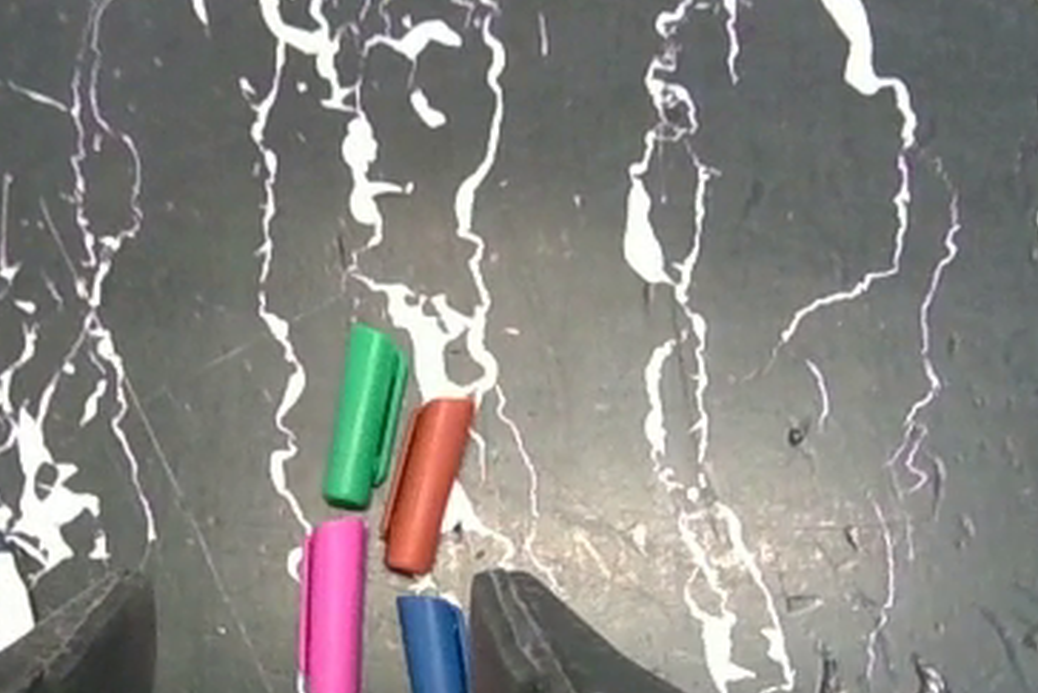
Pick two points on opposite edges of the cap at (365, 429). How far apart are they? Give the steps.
True size ≈ 4.2 cm
Edges: (352, 505), (383, 331)
Size in pixels = √((383 − 352)² + (505 − 331)²) = 177 px
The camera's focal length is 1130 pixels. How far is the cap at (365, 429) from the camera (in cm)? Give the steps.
Depth = focal length × true size ÷ size in pixels = 1130 × 4.2 ÷ 177 = 26.8 cm
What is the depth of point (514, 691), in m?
0.111
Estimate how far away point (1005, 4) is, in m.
0.278
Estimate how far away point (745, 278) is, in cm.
27.0
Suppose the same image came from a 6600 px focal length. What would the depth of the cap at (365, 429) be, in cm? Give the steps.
Depth = focal length × true size ÷ size in pixels = 6600 × 4.2 ÷ 177 = 156.6 cm
